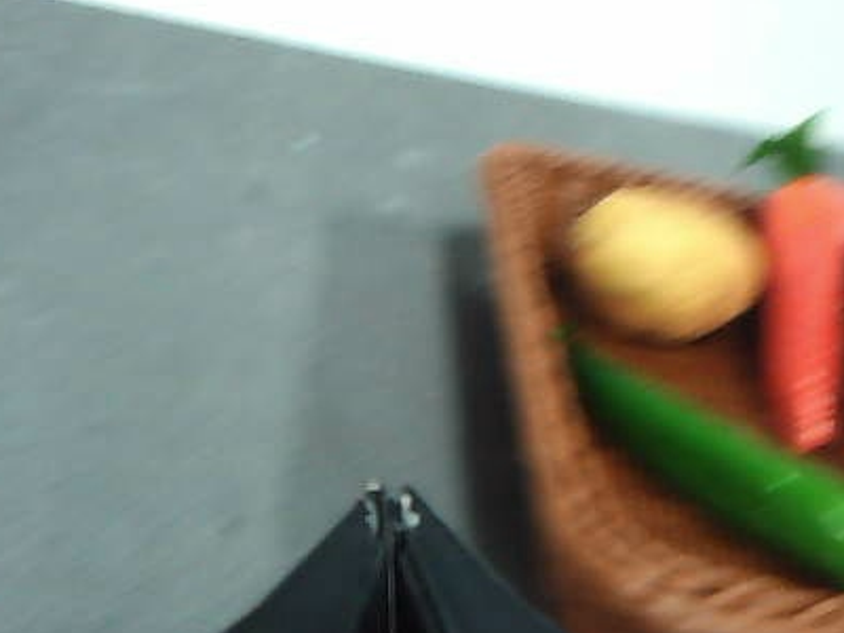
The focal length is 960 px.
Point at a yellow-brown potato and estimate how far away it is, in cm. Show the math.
Location: (669, 262)
Endpoints: (566, 244), (762, 286)
Span in pixels = √((762 − 566)² + (286 − 244)²) = 200 px
Actual span ≈ 8.9 cm
Distance from the camera = focal length × actual span ÷ span in pixels = 960 × 8.9 ÷ 200 = 42.7 cm
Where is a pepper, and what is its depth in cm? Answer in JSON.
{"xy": [750, 475], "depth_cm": 31.7}
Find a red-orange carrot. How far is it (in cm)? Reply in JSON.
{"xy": [809, 304], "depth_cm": 41.2}
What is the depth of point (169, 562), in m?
0.277
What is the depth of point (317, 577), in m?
0.102
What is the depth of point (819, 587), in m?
0.315
